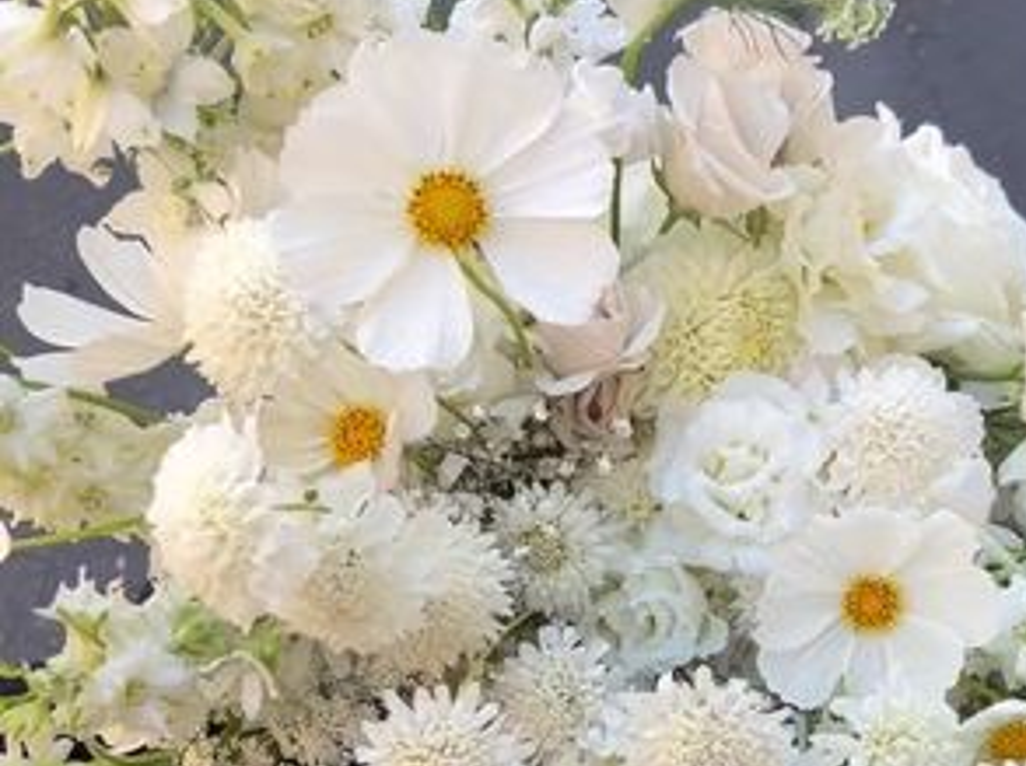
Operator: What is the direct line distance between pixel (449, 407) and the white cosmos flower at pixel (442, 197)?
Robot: roughly 5.7 cm
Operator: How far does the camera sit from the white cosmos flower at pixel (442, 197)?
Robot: That's 81.8 cm.
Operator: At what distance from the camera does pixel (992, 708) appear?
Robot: Around 84.2 cm.
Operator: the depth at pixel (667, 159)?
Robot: I'd say 86.8 cm.
